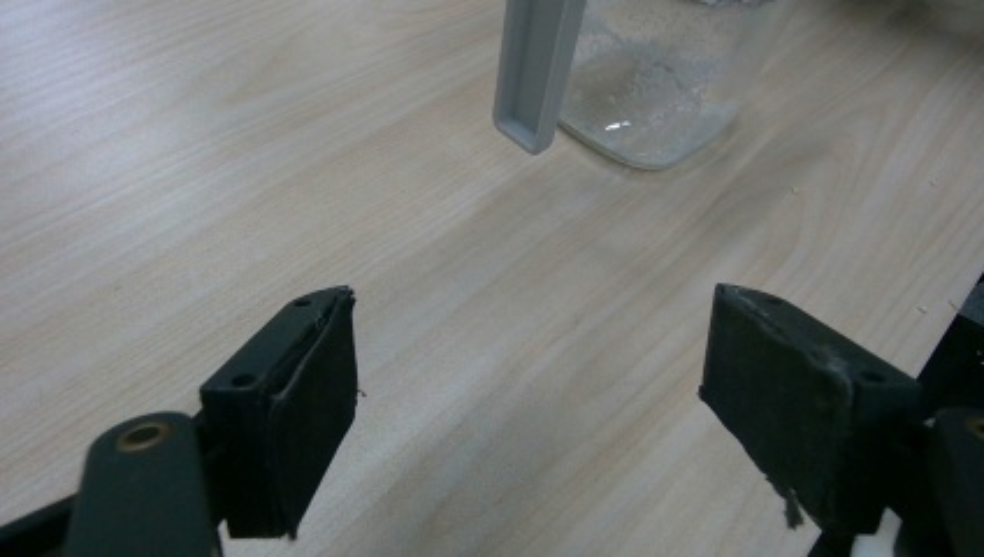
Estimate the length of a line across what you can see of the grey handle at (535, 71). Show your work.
Physical size ≈ 2.1 cm
Endpoints: (500, 63), (566, 78)
Apparent size = sqrt((566 - 500)^2 + (78 - 63)^2) = 68 px
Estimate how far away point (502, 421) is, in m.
0.14
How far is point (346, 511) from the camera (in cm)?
12.6
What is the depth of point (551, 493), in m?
0.13
